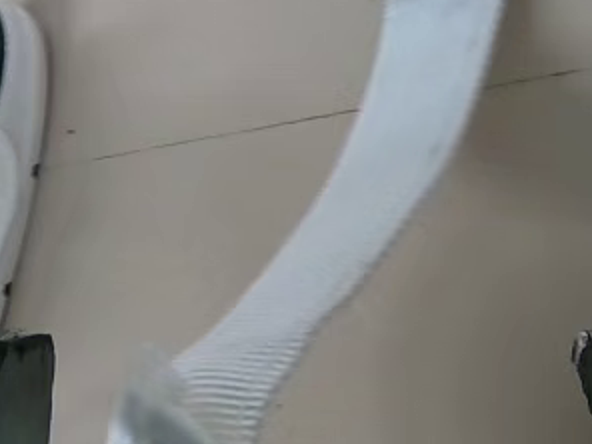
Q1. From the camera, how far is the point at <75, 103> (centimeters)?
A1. The camera is 26.3 centimeters from the point at <75, 103>.

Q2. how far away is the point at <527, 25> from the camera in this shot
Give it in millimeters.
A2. It's about 130 millimeters away.

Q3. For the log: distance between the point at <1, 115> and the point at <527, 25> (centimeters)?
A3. They're about 19.6 centimeters apart.

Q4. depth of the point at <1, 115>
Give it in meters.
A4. The point at <1, 115> sits about 0.268 meters away.

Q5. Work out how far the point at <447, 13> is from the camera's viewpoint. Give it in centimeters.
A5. It's 13.7 centimeters away.

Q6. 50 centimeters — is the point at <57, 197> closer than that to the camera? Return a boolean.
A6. True

